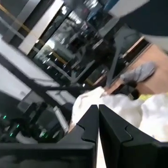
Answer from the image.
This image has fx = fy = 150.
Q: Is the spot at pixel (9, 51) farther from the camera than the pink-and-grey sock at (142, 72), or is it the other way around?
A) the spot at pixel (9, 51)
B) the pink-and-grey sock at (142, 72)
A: A
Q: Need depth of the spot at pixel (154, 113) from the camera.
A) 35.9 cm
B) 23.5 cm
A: B
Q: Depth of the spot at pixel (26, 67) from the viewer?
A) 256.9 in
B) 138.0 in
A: B
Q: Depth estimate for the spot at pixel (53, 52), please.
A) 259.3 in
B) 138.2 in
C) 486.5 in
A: B
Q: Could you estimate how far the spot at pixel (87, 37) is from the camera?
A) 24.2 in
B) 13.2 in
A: A
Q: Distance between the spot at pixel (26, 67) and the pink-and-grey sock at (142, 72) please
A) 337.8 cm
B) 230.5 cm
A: A
